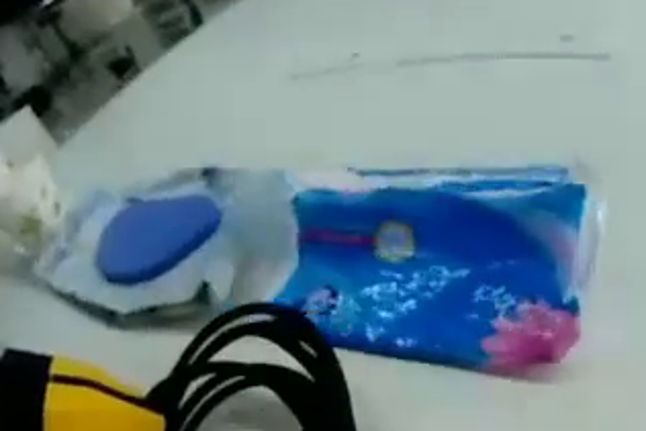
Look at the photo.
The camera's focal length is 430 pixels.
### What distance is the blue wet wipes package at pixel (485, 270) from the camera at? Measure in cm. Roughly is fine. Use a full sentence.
The depth at the blue wet wipes package at pixel (485, 270) is 16 centimetres.

